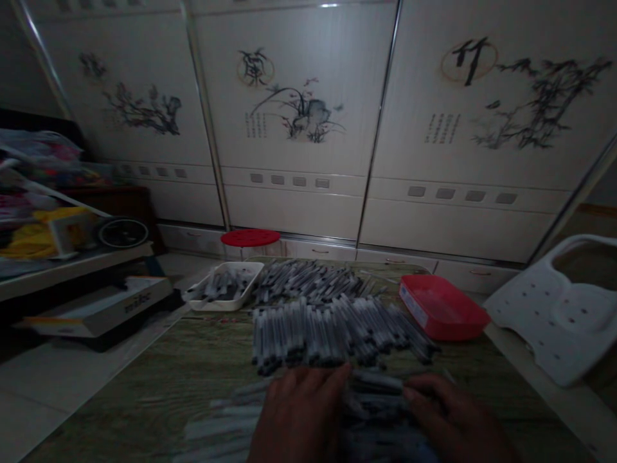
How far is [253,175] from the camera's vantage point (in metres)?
1.44

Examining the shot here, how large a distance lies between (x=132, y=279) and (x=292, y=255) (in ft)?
2.98

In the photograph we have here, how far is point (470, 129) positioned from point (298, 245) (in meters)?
1.27

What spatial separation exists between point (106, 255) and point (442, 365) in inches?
57.96

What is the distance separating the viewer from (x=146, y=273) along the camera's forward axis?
141.8 centimetres

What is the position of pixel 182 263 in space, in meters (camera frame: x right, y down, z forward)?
(-1.044, 0.367, 1.926)

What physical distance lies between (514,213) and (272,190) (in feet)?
4.73

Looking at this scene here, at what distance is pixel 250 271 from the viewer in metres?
0.68

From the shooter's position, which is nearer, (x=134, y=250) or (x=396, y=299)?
(x=396, y=299)

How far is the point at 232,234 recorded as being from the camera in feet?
4.40

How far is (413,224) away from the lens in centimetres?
115.3

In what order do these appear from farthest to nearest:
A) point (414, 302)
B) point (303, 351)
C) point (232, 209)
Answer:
1. point (232, 209)
2. point (414, 302)
3. point (303, 351)

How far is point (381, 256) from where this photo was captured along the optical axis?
129.1 cm

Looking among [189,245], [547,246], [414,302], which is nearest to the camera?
[414,302]

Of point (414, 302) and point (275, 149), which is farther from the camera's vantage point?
point (275, 149)

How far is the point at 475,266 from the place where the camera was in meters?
1.15

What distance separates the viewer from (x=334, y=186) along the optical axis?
1.25m

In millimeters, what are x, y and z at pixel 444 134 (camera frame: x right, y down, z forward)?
(640, -610, 901)

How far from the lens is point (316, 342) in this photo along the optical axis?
0.39 metres

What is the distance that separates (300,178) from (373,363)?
4.083 feet

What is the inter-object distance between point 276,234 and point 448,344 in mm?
1115

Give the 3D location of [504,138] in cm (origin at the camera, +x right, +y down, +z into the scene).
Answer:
(88.0, -55.6, 81.5)

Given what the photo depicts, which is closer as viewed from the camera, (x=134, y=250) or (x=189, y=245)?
(x=134, y=250)
